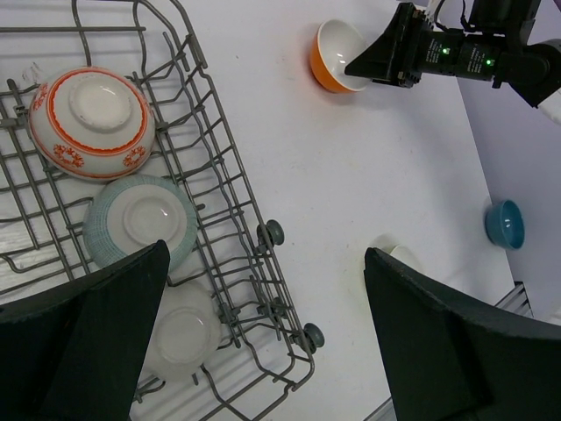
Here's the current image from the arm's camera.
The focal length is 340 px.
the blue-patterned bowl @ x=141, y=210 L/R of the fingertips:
left
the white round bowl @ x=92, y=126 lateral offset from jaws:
15.7cm left
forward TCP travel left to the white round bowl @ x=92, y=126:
16.0cm
